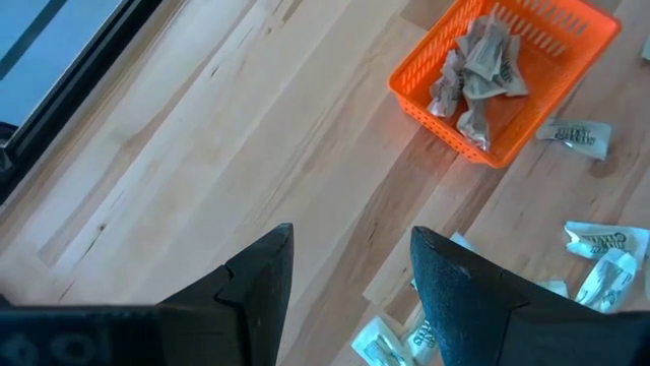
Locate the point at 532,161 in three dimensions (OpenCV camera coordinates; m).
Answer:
(0.188, -0.023, 0.299)

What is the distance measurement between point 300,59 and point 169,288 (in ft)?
0.866

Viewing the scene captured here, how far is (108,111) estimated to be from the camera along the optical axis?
357mm

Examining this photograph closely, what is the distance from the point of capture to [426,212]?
303 millimetres

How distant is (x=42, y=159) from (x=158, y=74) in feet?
0.518

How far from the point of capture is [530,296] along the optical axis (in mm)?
63

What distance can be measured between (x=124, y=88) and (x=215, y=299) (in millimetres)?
382

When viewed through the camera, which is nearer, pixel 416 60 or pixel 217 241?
pixel 416 60

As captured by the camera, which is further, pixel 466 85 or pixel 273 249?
pixel 466 85

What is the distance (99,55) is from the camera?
0.350 meters

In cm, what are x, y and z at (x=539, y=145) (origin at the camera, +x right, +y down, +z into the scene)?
(19.6, -3.7, 30.1)

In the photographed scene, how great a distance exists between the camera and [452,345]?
84mm

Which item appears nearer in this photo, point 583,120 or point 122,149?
point 583,120

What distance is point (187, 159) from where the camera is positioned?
338 mm

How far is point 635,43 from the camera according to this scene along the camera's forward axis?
30.6 cm

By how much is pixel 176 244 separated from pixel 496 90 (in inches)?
13.21

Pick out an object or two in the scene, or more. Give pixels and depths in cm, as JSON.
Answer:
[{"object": "bin", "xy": [497, 61], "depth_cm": 29.7}]

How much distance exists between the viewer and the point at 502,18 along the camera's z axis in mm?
312
